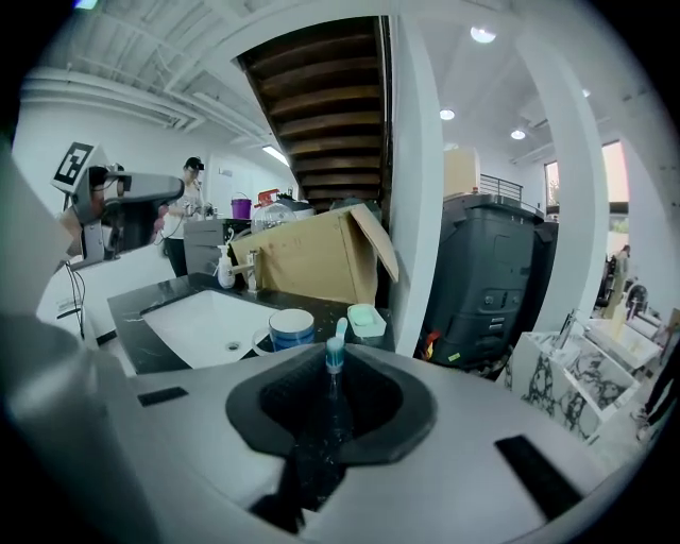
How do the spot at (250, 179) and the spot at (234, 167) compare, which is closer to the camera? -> The spot at (234, 167), it seems.
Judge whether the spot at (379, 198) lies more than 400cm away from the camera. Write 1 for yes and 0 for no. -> 0
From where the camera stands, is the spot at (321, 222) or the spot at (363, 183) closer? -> It's the spot at (321, 222).
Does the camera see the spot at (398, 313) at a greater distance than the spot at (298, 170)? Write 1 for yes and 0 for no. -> 0
